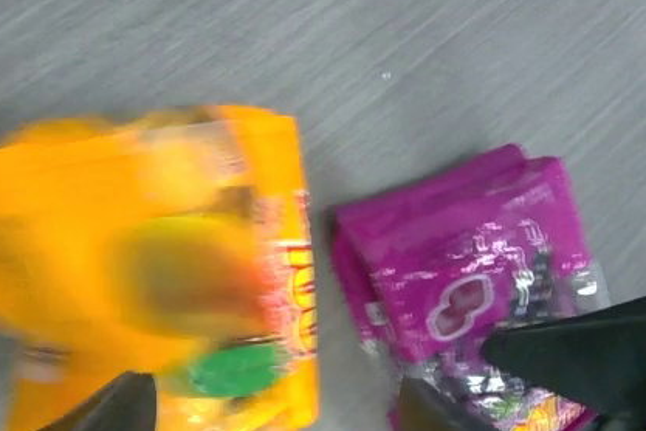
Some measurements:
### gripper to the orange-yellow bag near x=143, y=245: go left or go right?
The answer is left.

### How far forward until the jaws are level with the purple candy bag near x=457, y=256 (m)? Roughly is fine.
0.13 meters along the approach axis.

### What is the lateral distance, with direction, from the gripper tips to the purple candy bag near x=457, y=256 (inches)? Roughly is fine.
Roughly 4 inches right.

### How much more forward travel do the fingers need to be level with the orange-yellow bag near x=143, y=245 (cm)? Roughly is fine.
Approximately 6 centimeters.

